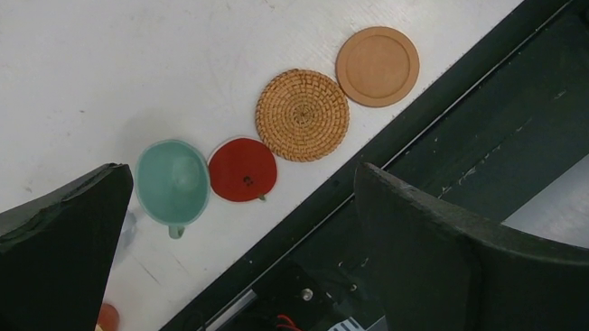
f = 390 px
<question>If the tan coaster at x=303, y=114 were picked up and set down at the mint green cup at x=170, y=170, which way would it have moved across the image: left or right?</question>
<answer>Left</answer>
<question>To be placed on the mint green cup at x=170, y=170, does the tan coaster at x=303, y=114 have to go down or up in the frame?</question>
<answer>Down</answer>
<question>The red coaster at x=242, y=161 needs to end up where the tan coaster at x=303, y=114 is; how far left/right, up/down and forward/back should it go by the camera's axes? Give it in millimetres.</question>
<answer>Right 71 mm, up 57 mm, back 19 mm</answer>
